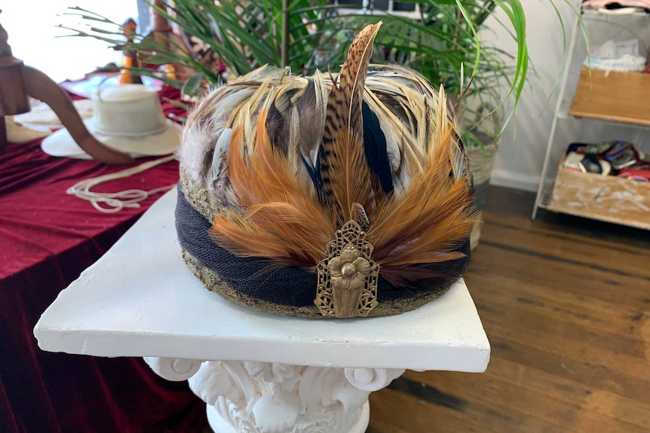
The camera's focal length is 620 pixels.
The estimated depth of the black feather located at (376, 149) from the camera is 16.6 inches.
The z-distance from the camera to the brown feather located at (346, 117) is 16.1 inches.
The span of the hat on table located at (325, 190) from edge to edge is 7.9 inches.
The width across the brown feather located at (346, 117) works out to 0.9 inches.
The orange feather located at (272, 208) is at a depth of 16.4 inches.
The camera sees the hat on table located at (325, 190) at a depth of 16.4 inches.
